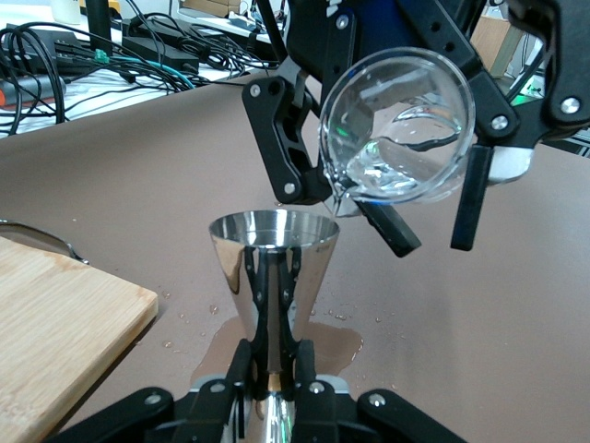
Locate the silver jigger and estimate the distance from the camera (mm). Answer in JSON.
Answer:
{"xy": [274, 268], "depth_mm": 109}

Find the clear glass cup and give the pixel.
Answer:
(398, 125)

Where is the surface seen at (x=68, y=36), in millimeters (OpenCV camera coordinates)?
(-422, -348, 652)

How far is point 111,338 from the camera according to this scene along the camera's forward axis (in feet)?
0.680

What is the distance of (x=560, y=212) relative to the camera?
0.590 meters

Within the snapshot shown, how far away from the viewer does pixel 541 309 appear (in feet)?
1.160

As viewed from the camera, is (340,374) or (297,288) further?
(340,374)

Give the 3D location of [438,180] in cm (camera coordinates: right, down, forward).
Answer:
(5.6, -1.8, 14.2)

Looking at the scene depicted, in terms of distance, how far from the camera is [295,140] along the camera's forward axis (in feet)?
0.633

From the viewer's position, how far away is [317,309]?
0.288 m

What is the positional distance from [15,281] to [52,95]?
397 millimetres

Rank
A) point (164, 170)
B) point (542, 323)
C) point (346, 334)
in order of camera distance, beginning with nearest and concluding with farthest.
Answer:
point (346, 334) < point (542, 323) < point (164, 170)

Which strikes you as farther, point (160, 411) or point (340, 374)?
point (340, 374)

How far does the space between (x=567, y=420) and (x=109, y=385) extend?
1.002 ft

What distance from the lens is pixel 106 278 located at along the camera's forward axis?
243 millimetres

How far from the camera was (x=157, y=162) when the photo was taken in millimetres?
433

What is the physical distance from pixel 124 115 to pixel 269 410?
0.528 metres

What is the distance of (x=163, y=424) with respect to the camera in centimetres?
10.6

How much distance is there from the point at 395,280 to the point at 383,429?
9.94 inches
